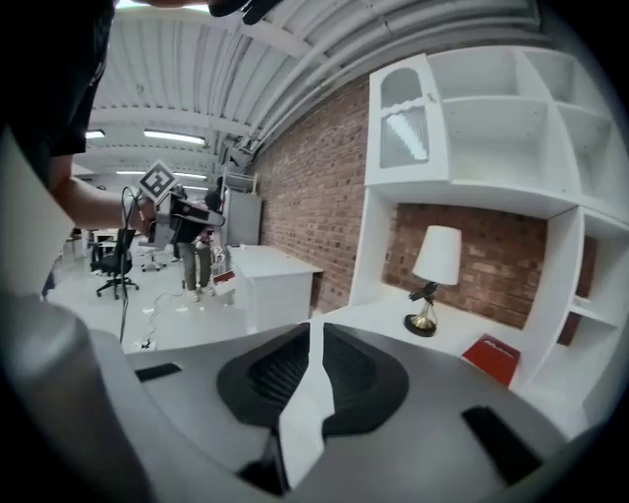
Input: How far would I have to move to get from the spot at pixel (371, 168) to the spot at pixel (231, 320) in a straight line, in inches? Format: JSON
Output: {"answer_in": 71}
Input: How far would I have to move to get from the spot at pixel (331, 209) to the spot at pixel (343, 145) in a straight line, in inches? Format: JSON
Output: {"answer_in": 21}
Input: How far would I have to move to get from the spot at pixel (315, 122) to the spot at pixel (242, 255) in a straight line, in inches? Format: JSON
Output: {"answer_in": 63}
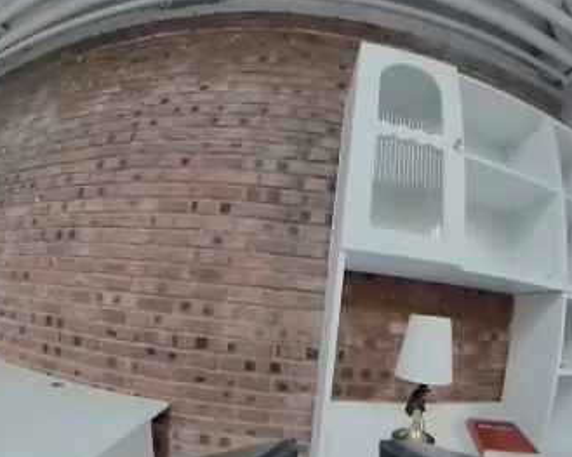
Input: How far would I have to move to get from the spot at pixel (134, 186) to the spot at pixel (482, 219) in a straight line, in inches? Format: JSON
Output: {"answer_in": 52}
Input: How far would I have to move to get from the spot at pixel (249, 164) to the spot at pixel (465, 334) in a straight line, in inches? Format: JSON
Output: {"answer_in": 40}
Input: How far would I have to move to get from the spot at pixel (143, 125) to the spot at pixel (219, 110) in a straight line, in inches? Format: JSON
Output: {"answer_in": 13}
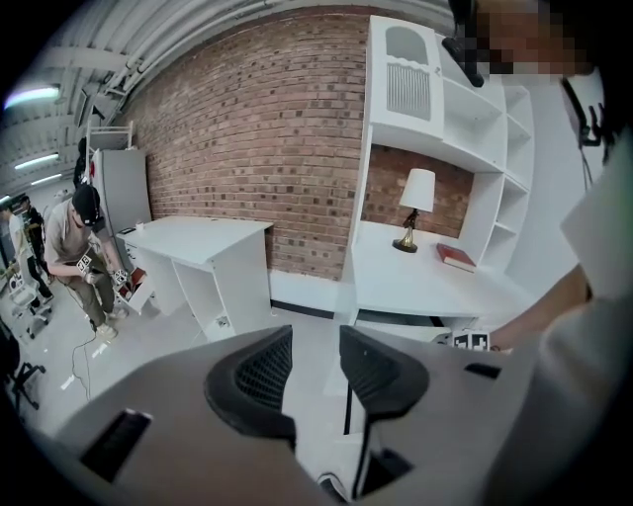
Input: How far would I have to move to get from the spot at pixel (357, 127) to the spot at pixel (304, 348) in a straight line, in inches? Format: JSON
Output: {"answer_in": 59}
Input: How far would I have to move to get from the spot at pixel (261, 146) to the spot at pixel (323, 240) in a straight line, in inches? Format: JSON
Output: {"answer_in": 29}
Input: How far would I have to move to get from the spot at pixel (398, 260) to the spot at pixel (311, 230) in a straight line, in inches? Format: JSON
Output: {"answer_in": 23}
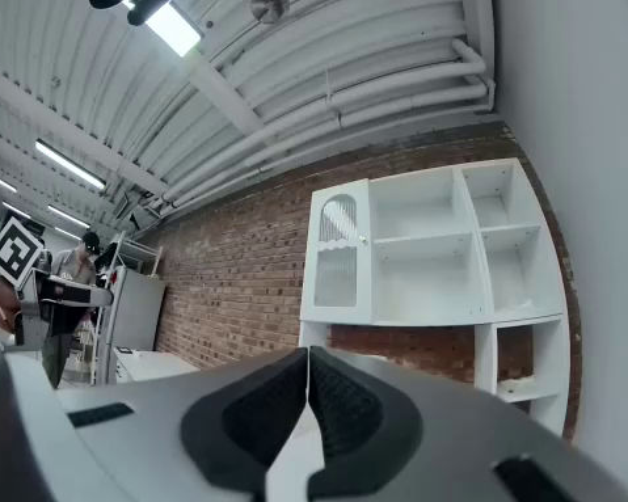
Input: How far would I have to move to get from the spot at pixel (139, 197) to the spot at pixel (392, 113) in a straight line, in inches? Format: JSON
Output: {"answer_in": 150}
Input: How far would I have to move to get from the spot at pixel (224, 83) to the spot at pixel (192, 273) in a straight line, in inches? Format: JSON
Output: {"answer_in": 73}
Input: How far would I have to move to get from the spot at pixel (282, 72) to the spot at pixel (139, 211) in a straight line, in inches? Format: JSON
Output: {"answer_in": 126}
